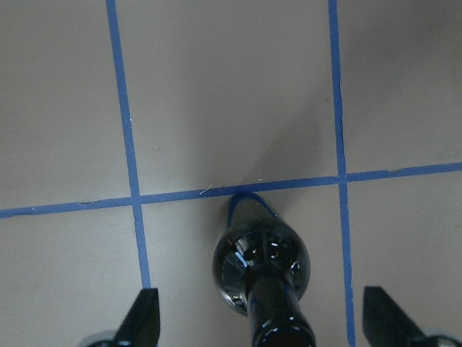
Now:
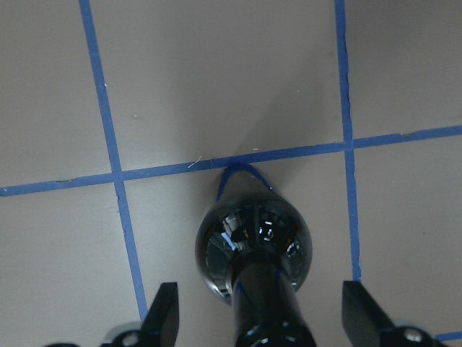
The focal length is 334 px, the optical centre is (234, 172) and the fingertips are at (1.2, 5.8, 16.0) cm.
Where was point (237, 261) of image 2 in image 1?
[250, 275]
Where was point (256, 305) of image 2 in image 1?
[267, 309]
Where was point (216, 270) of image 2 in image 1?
[231, 283]
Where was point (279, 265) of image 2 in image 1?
[284, 279]
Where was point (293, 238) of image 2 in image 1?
[294, 258]
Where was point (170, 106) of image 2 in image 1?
[186, 140]
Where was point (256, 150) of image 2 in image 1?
[261, 180]
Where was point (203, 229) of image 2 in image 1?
[219, 249]
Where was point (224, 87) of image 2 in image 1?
[234, 125]
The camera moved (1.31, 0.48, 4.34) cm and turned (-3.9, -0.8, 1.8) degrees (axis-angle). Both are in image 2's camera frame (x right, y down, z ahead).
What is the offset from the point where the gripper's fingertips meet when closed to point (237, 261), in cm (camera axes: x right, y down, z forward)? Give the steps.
In image 1: (250, 275)
Lens distortion: small
Without the rotation = (250, 275) rotated by (3.9, 0.8, -1.8) degrees = (257, 250)
Parallax in x = 257 - 237 = 20 px
Pixels from centre = 257 - 234 = 23 px
Depth = (focal length * move right - pixels from centre * move ahead) / parallax = (334 * 1.31 - 23 * 4.34) / 20 = (437.54 - 99.82) / 20 = 337.72 / 20 = 16.9 cm
Right of the camera = (x - centre x) * depth / focal length = (237 - 234) * 16.9 / 334 = 0.2 cm
Down from the camera = (y - centre y) * depth / focal length = (261 - 172) * 16.9 / 334 = 4.5 cm
Offset = (right, down, depth) - fingertips = (0.2, 4.5, 16.9) - (1.2, 5.8, 16.0) = (-1.0, -1.3, 0.9) cm
Between the fingers? maybe
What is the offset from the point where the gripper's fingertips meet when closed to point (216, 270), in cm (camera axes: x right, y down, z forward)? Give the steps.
In image 1: (231, 283)
Lens distortion: small
Without the rotation = (231, 283) rotated by (3.9, 0.8, -1.8) degrees = (239, 258)
Parallax in x = 239 - 216 = 23 px
Pixels from centre = 239 - 234 = 5 px
Depth = (focal length * move right - pixels from centre * move ahead) / parallax = (334 * 1.31 - 5 * 4.34) / 23 = (437.54 - 21.7) / 23 = 415.84 / 23 = 18.1 cm
Right of the camera = (x - centre x) * depth / focal length = (216 - 234) * 18.1 / 334 = -1.0 cm
Down from the camera = (y - centre y) * depth / focal length = (270 - 172) * 18.1 / 334 = 5.3 cm
Offset = (right, down, depth) - fingertips = (-1.0, 5.3, 18.1) - (1.2, 5.8, 16.0) = (-2.2, -0.5, 2.1) cm
Between the fingers? no
